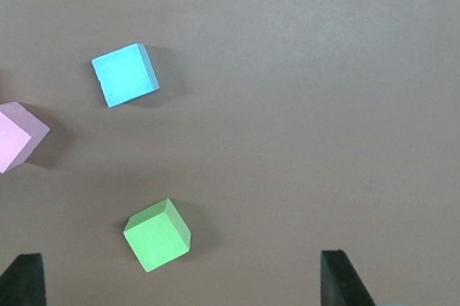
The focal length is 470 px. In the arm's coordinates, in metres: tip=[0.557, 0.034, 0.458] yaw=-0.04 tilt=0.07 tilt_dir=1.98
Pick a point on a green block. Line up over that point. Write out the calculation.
Green block: pixel (157, 233)
Spot straight below the gripper: (213, 112)
Error right in the picture ≈ -0.069 m
Error up in the picture ≈ -0.142 m
Picture right, in the arm's axes = (cos(yaw), sin(yaw)) = (cos(-0.04), sin(-0.04)) = (0.999, -0.040)
Picture up, in the arm's axes = (-sin(yaw), cos(yaw)) = (0.040, 0.999)
Move = error right × picture right + error up × picture up = -0.069 × (0.999, -0.040) + (-0.142) × (0.040, 0.999) = (-0.075, -0.139) m
New position = tip + move = (0.557, 0.034) + (-0.075, -0.139) = (0.482, -0.105) m
Length of the move = √((-0.075)² + (-0.139)²) = 0.158 m
Already lined up (within 0.02 m)? 0.158 ≥ 0.02, so no
